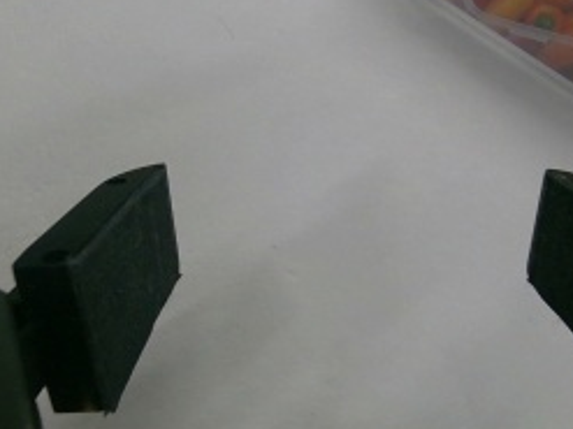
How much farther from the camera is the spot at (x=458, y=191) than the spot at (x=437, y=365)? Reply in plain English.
3.3 cm, approximately.
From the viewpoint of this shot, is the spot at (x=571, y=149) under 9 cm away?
No.
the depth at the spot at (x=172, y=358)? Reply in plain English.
Close to 13.1 cm.
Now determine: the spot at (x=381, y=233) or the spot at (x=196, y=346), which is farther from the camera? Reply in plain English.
The spot at (x=381, y=233) is the more distant one.
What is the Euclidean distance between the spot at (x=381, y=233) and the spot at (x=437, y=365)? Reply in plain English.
They're about 4.4 cm apart.
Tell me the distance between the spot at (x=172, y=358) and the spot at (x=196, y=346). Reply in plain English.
That's roughly 0.6 cm.
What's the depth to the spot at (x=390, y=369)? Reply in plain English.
It's 14.2 cm away.
